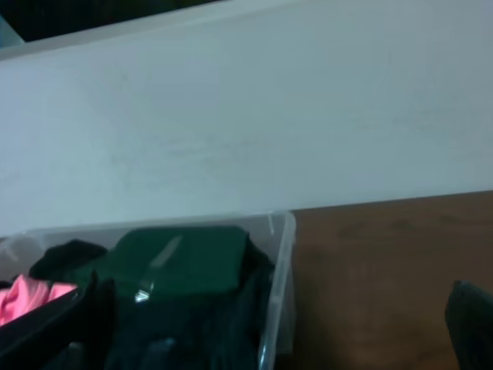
Give the lateral move that would center the gripper on the pink garment at [7, 303]. Give it in millimeters. Roughly is fine. Digits only. Count right as positive.
-237
I need to line up with the green garment at [178, 261]. How far sideways in millimeters? Roughly is fine. Digits only. Count right as positive.
-102
how much further does the gripper need to advance to be level with the green garment at [178, 261]
Give it in millimeters. Roughly is fine. Digits only.
192
